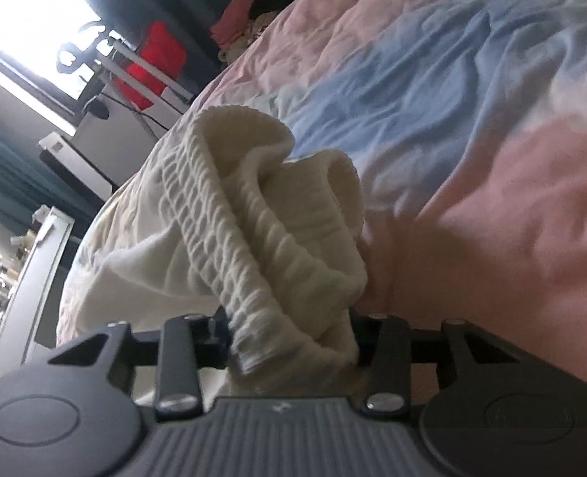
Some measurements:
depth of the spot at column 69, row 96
1.55 m
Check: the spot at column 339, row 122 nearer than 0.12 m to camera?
no
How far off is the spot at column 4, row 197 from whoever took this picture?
1.58 m
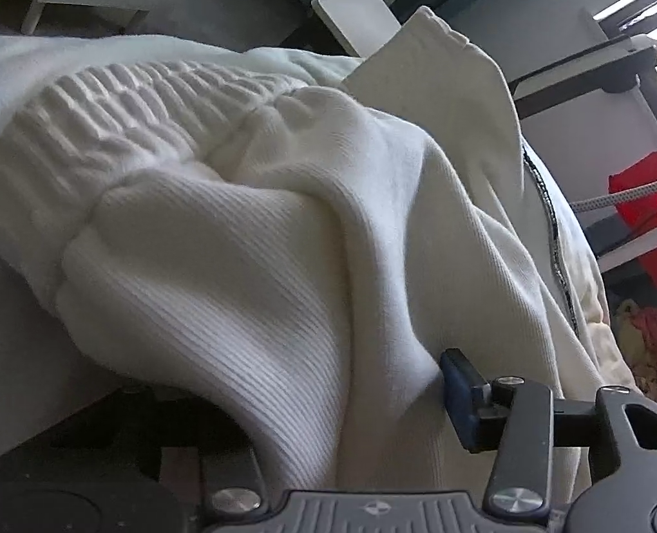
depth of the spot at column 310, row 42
0.96 m
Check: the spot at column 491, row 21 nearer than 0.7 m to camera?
no
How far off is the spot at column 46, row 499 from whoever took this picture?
0.06 m
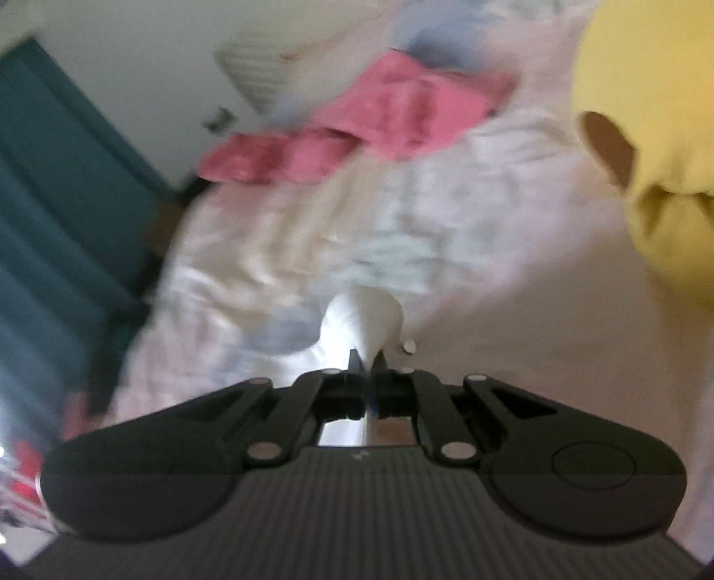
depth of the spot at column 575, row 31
0.37 m
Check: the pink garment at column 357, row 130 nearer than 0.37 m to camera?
no
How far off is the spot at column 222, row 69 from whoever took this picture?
1.01 m
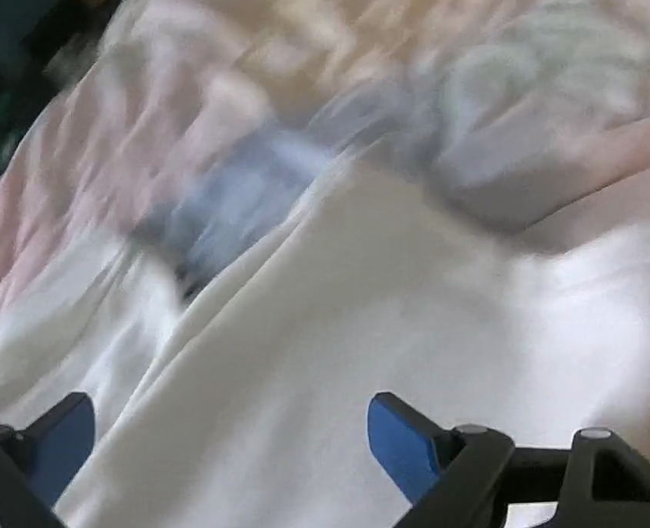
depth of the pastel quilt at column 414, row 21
0.43 m
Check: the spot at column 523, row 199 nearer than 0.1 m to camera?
no
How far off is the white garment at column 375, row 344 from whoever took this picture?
0.25 m
